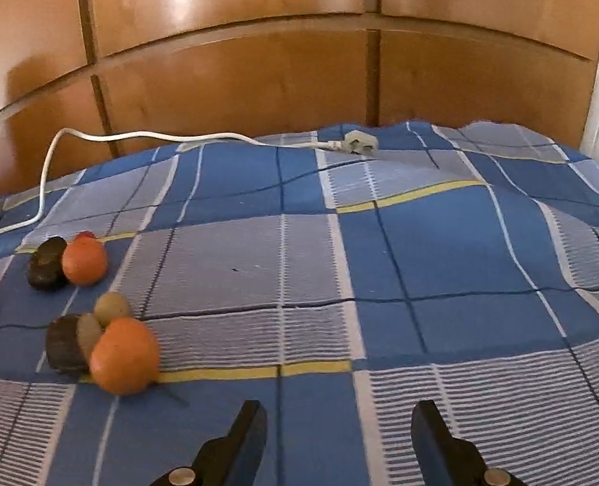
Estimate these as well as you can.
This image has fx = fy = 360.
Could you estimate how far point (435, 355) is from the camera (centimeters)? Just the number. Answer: 17.3
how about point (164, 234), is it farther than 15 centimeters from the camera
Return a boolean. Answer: true
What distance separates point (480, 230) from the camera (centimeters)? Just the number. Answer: 25.4
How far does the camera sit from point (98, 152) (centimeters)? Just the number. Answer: 49.5
